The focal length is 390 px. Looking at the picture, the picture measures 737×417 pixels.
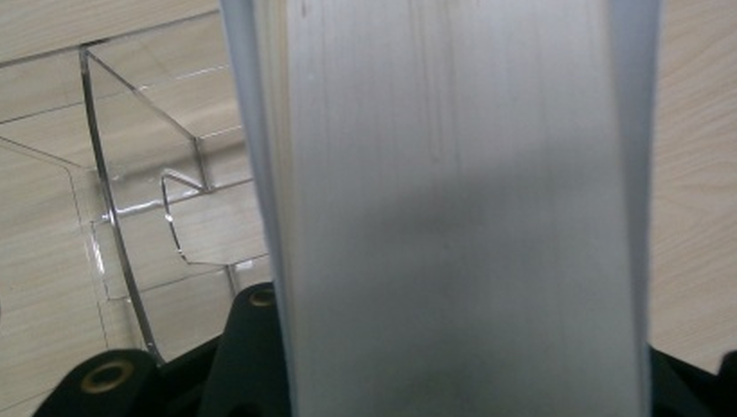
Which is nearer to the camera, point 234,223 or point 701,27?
point 234,223

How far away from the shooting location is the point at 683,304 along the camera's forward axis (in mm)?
290

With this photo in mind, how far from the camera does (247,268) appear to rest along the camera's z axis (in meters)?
0.276

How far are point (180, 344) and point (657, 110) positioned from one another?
1.315 feet

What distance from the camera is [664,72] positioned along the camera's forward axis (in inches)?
12.38

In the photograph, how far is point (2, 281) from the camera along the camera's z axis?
265mm

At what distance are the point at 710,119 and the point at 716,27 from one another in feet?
0.261

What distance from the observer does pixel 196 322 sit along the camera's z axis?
270 mm

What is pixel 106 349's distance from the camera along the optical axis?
26.5 centimetres

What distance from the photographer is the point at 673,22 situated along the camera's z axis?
0.321 m

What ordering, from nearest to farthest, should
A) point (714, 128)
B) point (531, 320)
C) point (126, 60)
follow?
point (531, 320) < point (126, 60) < point (714, 128)

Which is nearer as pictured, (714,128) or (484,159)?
(484,159)

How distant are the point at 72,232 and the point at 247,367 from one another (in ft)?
0.924

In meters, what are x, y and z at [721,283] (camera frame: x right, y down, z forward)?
(0.265, 0.056, 0.294)

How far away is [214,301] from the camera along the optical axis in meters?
0.272

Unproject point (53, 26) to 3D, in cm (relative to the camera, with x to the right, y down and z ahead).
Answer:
(-24.0, -13.9, 29.1)

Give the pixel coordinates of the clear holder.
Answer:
(135, 193)

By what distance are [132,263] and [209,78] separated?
18.7 centimetres
